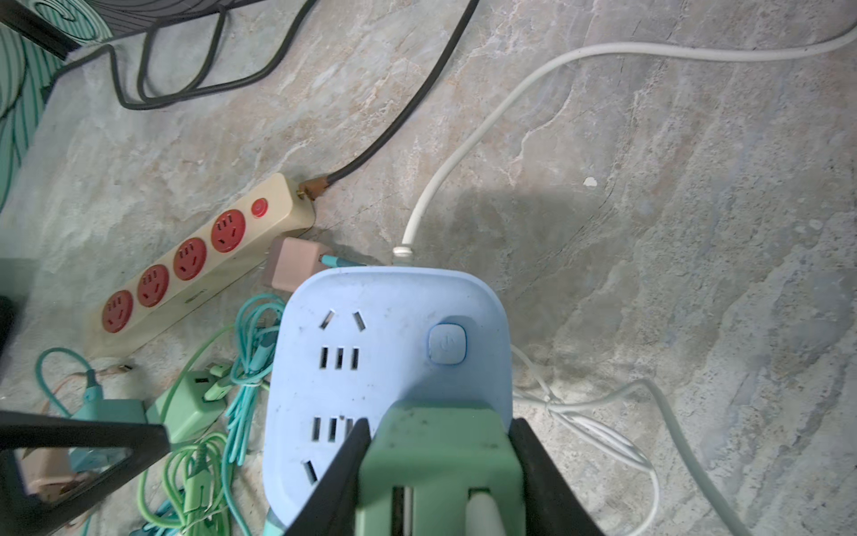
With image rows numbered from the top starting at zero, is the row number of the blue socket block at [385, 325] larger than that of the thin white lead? no
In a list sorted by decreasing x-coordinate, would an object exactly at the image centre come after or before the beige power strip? before
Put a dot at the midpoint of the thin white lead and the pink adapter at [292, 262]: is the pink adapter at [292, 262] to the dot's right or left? left
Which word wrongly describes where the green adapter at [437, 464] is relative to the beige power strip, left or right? left
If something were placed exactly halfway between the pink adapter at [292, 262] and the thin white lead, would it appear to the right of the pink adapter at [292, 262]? yes
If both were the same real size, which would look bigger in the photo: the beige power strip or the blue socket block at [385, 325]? the blue socket block
